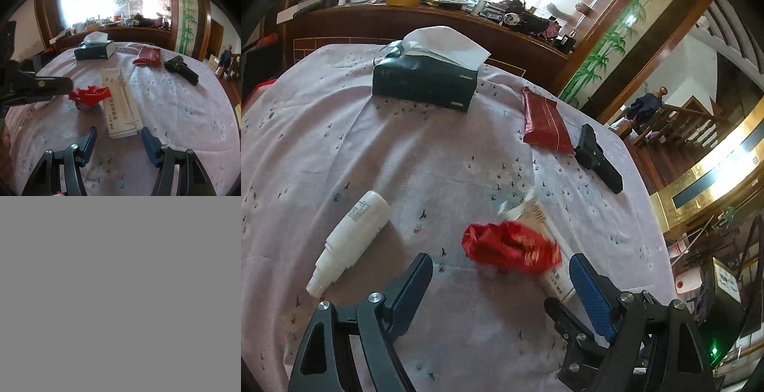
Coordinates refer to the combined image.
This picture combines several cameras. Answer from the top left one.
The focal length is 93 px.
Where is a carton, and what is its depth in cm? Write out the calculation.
Location: (121, 102)
Edge pixels: (103, 105), (133, 98)
Span in pixels = sqrt((133 - 103)^2 + (105 - 98)^2) = 31 px
True span: about 5.1 cm
Depth = focal length * true span / span in pixels = 93 * 5.1 / 31 = 15.3 cm
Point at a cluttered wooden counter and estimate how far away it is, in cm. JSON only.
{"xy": [120, 28], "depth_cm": 44.6}
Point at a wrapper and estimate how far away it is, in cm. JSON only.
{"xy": [90, 97], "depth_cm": 13.6}
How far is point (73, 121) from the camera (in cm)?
15.4
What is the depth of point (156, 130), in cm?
13.1
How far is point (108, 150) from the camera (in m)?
0.119
